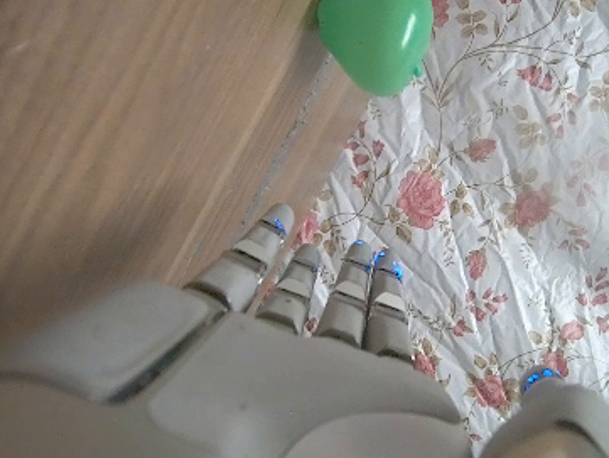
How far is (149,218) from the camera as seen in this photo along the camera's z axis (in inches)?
8.13

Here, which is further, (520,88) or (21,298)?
(520,88)

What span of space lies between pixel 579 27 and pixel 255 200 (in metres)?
0.541

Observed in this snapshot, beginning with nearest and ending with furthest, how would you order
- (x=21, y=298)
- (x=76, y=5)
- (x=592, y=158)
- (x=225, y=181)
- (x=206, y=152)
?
1. (x=76, y=5)
2. (x=21, y=298)
3. (x=206, y=152)
4. (x=225, y=181)
5. (x=592, y=158)

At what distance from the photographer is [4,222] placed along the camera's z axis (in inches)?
5.38

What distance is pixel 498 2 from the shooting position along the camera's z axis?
0.533m

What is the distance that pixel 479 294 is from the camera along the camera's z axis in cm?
54.1

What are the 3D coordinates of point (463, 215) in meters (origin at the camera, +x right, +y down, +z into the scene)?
(0.248, -0.020, 0.554)

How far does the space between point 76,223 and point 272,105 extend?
14.4 cm

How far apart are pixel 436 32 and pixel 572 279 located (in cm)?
41.4

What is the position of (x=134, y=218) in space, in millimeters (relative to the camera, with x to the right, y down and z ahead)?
(-76, -4, 196)

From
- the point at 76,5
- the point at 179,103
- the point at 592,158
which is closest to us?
the point at 76,5

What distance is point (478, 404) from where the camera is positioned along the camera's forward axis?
0.544 meters

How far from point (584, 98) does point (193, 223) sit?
577mm

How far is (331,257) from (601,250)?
1.382ft

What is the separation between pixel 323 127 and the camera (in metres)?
0.404

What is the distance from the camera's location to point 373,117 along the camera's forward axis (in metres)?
0.576

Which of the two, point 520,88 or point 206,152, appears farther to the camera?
point 520,88

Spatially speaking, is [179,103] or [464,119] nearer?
[179,103]

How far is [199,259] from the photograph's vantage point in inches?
11.48

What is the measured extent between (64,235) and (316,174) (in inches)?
13.91

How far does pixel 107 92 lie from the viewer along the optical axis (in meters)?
0.145

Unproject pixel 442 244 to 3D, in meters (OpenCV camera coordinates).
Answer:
(0.216, 0.021, 0.555)
